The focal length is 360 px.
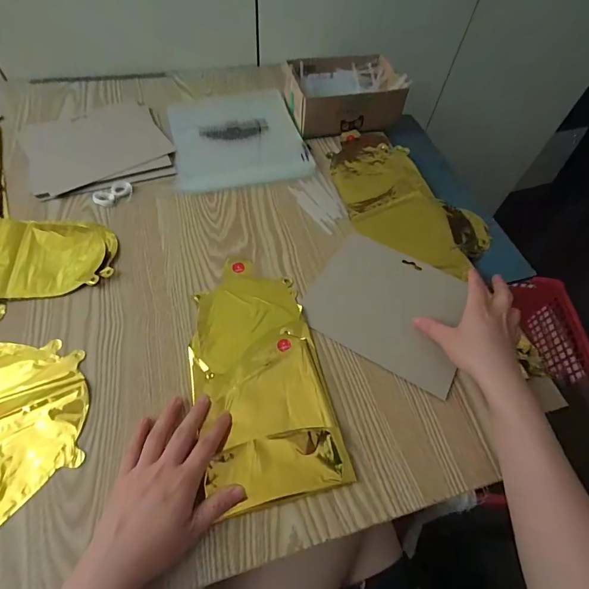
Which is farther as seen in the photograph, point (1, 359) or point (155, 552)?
point (1, 359)

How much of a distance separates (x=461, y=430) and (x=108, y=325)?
0.40 m

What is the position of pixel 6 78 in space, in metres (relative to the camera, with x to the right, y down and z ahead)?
(-0.516, -0.387, 0.640)

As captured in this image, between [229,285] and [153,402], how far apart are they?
0.520 ft

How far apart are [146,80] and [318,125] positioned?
0.34 meters

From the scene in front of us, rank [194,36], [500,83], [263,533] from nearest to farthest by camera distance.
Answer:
[263,533] → [500,83] → [194,36]

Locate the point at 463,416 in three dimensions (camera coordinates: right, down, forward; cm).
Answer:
(17.6, 12.7, 37.4)

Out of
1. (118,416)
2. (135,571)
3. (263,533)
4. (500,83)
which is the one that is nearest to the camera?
(135,571)

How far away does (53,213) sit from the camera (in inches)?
19.44

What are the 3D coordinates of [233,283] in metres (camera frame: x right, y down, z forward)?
(-0.077, -0.014, 0.449)

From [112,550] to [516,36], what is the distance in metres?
0.80

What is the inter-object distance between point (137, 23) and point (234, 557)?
0.98m

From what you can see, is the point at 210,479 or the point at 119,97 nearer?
the point at 210,479

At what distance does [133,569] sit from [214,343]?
0.674ft

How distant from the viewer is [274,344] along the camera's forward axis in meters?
0.40

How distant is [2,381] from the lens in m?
0.37

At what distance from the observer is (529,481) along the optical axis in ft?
0.98

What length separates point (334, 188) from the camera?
559mm

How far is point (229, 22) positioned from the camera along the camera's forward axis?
883 millimetres

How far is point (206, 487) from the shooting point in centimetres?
32.3

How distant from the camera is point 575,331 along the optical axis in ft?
2.53

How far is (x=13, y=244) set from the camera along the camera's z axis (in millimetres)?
457

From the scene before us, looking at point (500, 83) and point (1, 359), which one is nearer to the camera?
point (1, 359)
